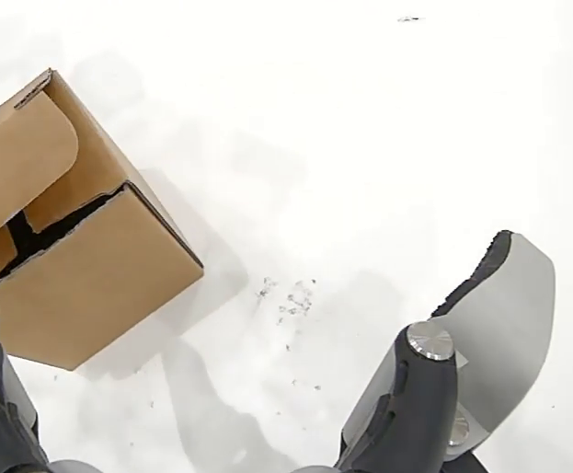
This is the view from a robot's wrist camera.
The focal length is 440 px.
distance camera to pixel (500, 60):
22.2 centimetres
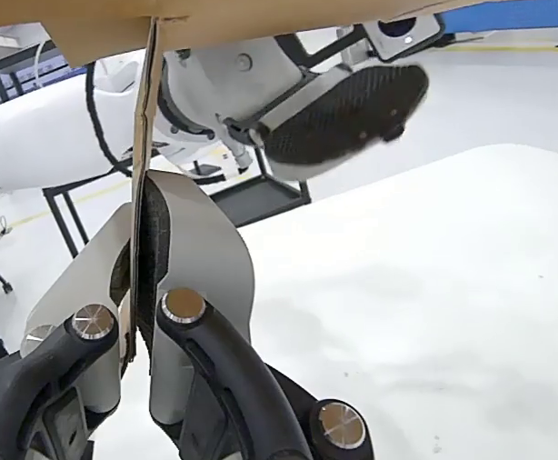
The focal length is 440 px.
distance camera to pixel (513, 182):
58.1 centimetres
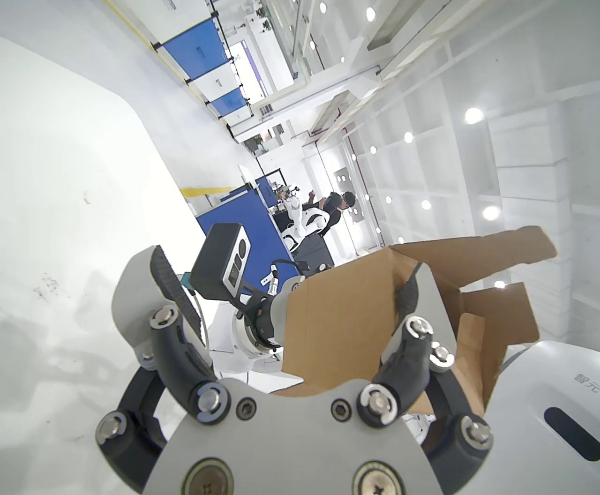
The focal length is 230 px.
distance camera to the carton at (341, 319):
14.3 centimetres
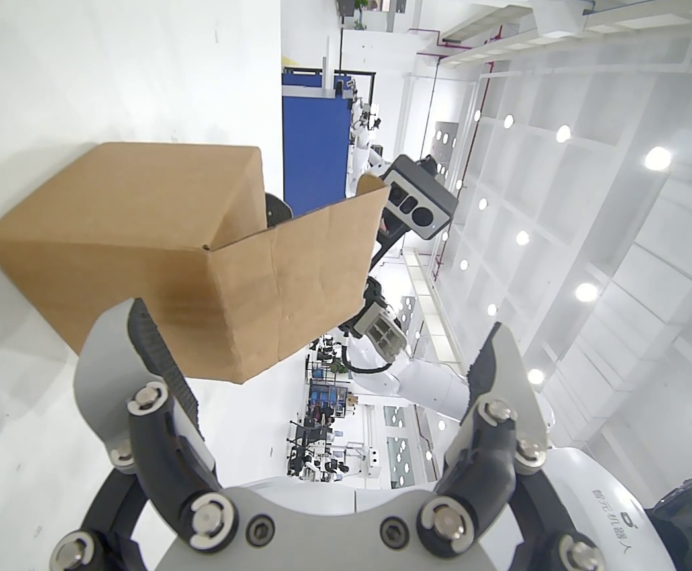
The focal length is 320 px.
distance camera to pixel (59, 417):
12.5 centimetres
